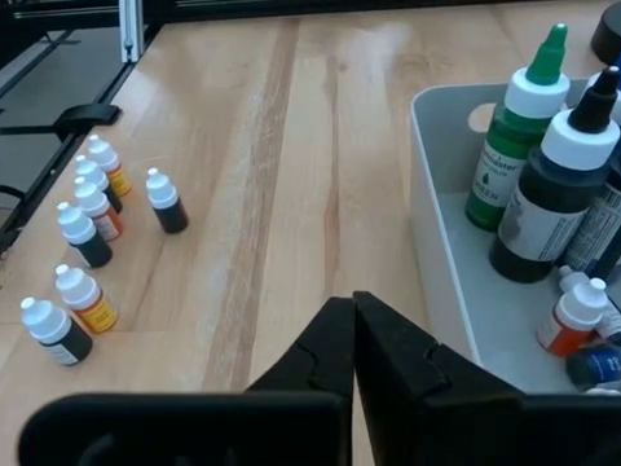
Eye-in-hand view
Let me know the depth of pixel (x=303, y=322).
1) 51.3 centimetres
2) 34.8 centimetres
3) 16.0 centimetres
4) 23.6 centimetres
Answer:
4)
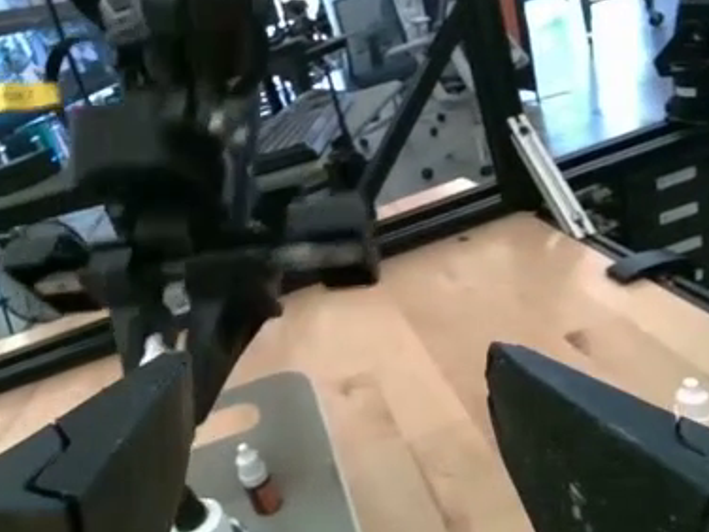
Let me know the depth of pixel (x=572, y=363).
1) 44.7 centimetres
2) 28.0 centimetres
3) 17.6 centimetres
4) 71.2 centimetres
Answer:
1)
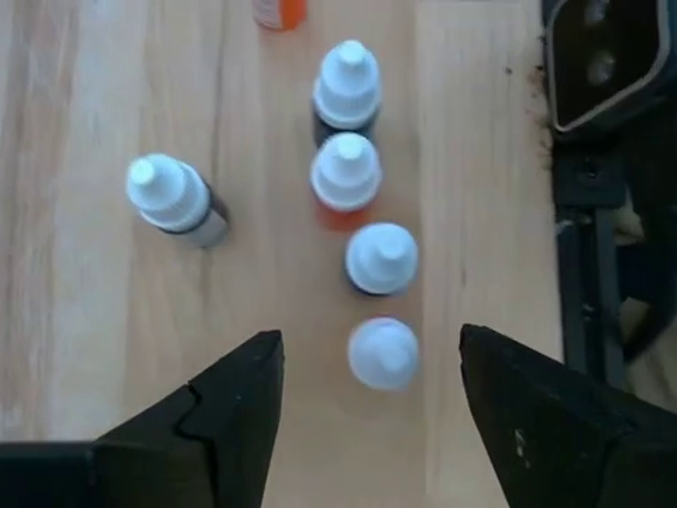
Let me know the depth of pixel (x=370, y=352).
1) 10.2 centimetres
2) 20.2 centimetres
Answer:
1)
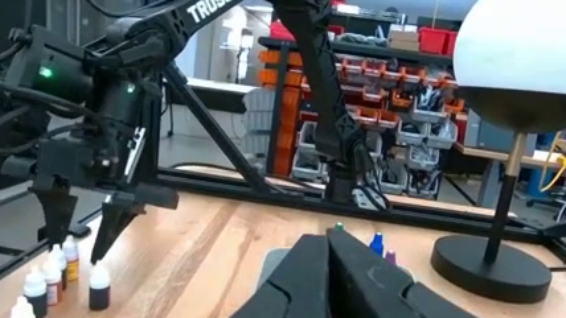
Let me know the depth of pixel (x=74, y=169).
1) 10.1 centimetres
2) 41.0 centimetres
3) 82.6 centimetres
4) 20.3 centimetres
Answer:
2)
